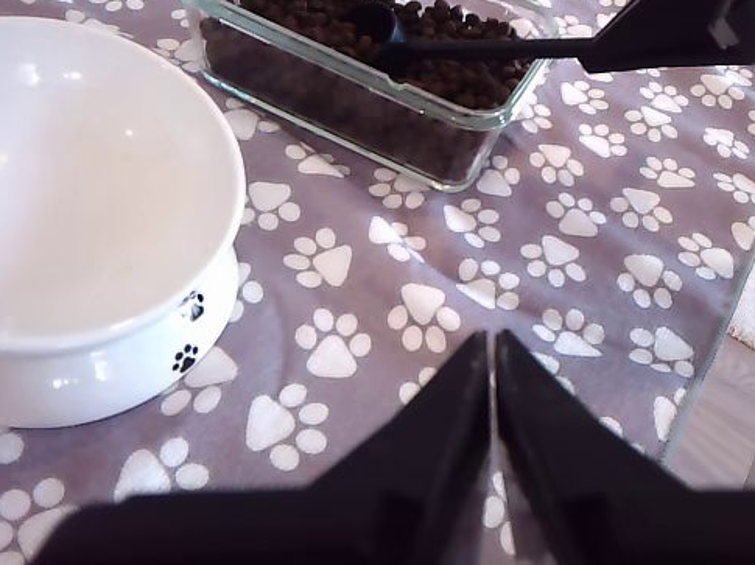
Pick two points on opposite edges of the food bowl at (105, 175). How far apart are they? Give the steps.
True size: about 14.6 cm
Edges: (100, 418), (102, 30)
Size in the image = sqrt((102 - 100)^2 + (418 - 30)^2) = 388 px
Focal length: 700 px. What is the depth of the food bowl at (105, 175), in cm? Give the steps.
Distance = focal length * true size / size in the image = 700 * 14.6 / 388 = 26.3 cm
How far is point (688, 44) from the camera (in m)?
0.290
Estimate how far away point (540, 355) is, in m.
0.308
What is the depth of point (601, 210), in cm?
38.7
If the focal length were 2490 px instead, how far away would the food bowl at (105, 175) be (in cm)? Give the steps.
Distance = focal length * true size / size in the image = 2490 * 14.6 / 388 = 93.7 cm
